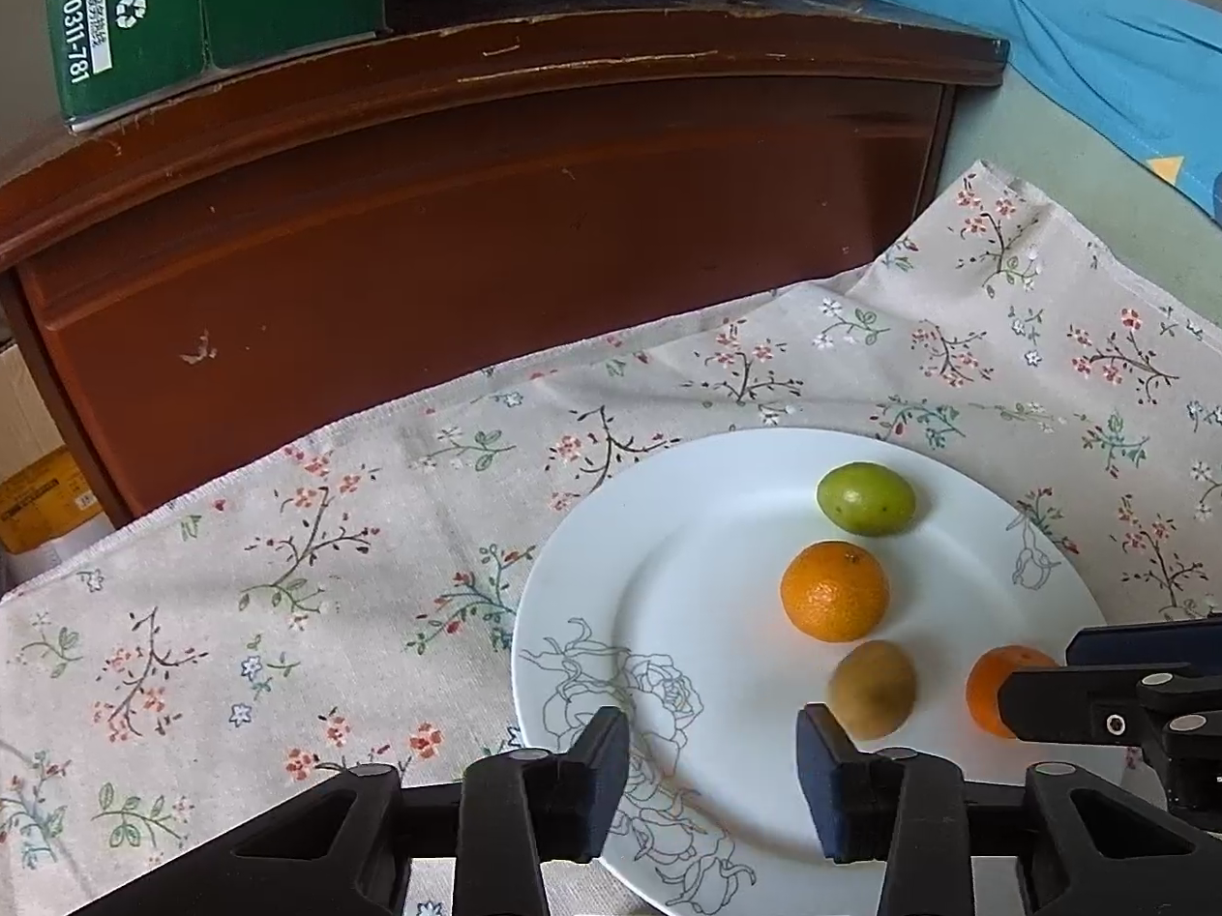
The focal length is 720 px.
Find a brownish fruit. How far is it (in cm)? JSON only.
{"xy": [874, 690], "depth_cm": 21.2}
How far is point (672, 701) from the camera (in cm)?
21.8
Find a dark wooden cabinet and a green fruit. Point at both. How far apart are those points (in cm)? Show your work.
Dark wooden cabinet: at (483, 228), depth ≈ 25.5 cm
Green fruit: at (864, 496), depth ≈ 25.7 cm
Gap in the image plane ≈ 18.1 cm
Depth gap = 25.7 - 25.5 = 0.2 cm
Total distance = √(gap in the image plane² + depth gap²) = √(18.1² + 0.2²) = 18.1 cm
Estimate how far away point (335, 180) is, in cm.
20.4
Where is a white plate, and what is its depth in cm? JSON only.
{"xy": [714, 637], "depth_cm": 23.6}
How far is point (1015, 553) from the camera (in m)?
0.27
